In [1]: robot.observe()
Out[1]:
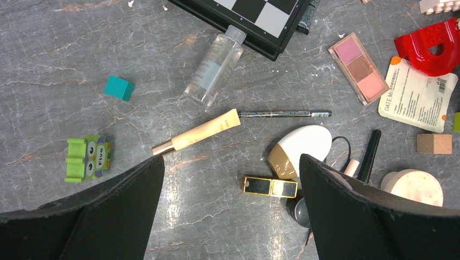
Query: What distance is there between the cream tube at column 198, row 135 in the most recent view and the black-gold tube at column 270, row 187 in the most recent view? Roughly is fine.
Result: 5 in
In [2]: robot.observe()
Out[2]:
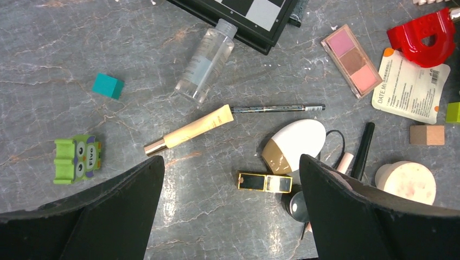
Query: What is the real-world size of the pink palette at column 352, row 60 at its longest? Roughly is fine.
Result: 4 in
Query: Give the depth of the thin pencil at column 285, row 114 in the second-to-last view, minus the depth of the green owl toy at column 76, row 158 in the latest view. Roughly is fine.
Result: 3 in
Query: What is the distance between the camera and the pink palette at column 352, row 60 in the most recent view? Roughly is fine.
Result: 14 in
